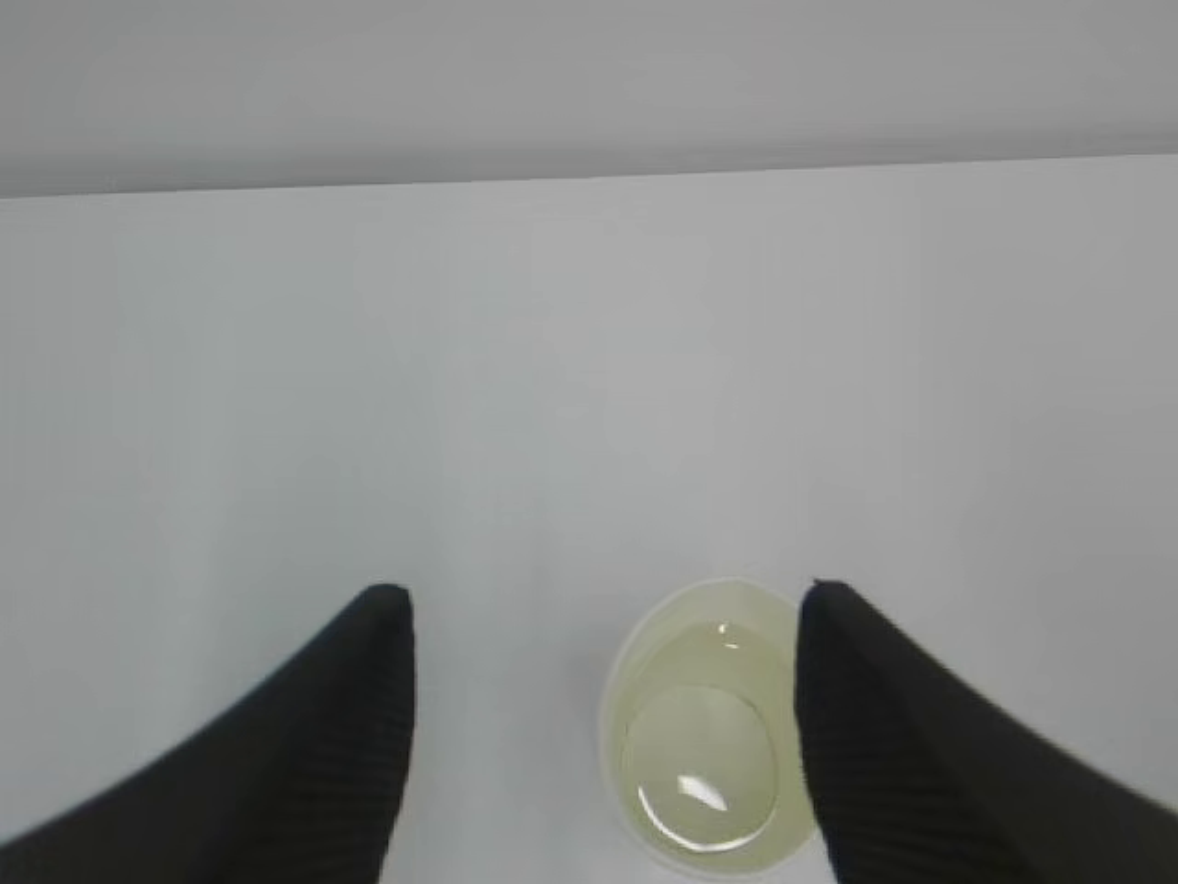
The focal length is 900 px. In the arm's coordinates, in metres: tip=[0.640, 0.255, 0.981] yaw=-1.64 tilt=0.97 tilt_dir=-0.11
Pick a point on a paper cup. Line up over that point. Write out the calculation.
Paper cup: pixel (711, 746)
Going straight down, the gripper lands: below the image
Error right in the image: about 0.053 m
Error up in the image: about 0.044 m
Image right, in the arm's axes = (cos(yaw), sin(yaw)) = (cos(-1.64), sin(-1.64)) = (-0.069, -0.998)
Image up, in the arm's axes = (-sin(yaw), cos(yaw)) = (0.998, -0.069)
Move = error right * image right + error up * image up = 0.053 * (-0.069, -0.998) + 0.044 * (0.998, -0.069) = (0.040, -0.056) m
Target = tip + move = (0.640, 0.255) + (0.040, -0.056) = (0.680, 0.199) m
Distance to move = sqrt(0.040^2 + (-0.056)^2) = 0.069 m
Lined up before moving (within 0.02 m)? 0.069 >= 0.02, so no
